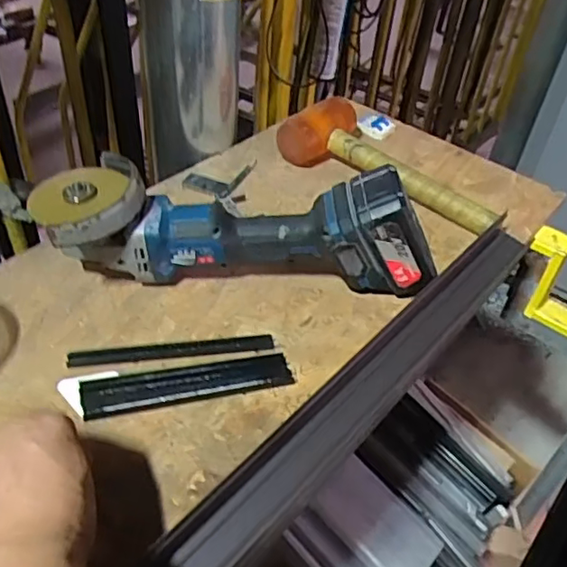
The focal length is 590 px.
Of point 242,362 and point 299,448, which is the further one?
point 242,362

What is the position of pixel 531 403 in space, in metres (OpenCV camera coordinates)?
(0.707, 0.341, 1.692)

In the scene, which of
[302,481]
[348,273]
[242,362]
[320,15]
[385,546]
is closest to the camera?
[302,481]

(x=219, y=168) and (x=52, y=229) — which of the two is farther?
(x=219, y=168)

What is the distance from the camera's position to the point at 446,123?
259.1 cm

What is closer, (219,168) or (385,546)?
(219,168)

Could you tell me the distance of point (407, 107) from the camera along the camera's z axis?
258.0 centimetres

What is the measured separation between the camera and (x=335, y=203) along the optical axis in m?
0.56

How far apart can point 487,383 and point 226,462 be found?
1.56 m

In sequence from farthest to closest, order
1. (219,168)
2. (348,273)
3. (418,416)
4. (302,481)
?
(418,416), (219,168), (348,273), (302,481)

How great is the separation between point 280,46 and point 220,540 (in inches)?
41.04

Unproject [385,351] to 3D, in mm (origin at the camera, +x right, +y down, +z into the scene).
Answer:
(90, 60, 525)

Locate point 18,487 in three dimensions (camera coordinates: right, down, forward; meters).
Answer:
(-0.140, 0.107, 0.313)

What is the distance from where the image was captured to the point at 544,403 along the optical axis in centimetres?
169.1

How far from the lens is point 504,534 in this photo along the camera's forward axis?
98.5 cm

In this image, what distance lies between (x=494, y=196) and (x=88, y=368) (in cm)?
52.6

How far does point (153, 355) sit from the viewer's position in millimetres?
522

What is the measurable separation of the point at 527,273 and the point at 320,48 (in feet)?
2.04

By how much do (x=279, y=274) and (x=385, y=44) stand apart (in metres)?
2.16

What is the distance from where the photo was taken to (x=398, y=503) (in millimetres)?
869

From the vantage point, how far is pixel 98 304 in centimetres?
56.5

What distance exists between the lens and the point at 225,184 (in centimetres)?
71.8

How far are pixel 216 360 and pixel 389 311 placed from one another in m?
0.18
